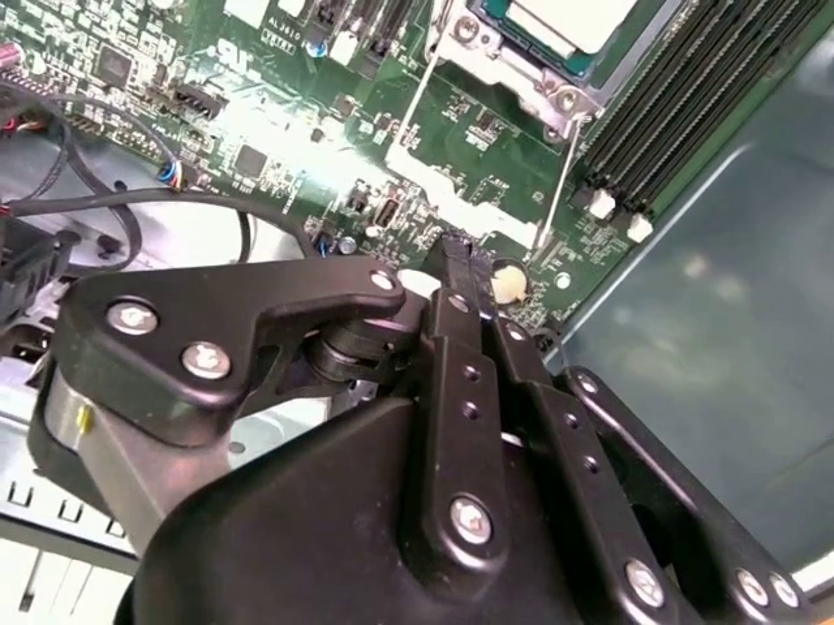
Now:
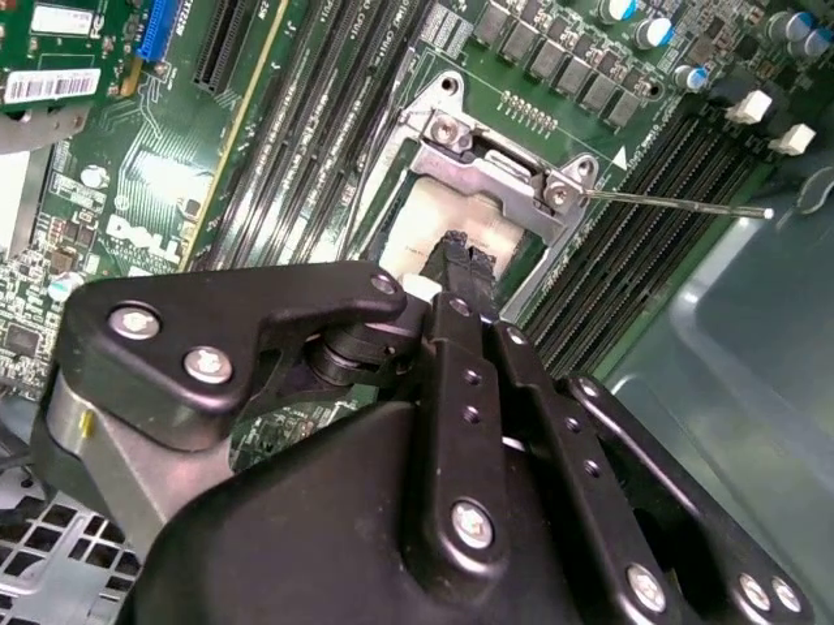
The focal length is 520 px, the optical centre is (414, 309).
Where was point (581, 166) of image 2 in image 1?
out of view
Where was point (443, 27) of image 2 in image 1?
out of view
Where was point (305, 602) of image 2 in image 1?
on the gripper
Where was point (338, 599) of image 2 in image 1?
on the gripper
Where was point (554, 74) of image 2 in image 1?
out of view
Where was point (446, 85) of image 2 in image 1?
out of view
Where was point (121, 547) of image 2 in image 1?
hidden
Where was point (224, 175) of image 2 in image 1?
out of view
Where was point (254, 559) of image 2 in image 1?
on the gripper
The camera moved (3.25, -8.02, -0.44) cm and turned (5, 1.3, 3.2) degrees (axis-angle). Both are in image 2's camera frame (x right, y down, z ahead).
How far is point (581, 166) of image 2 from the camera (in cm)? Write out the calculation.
Same point in image 1: out of view, so can't triangulate
Depth: about 18.2 cm
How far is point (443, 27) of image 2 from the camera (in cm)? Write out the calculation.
Same point in image 1: out of view, so can't triangulate
Depth: about 16.0 cm
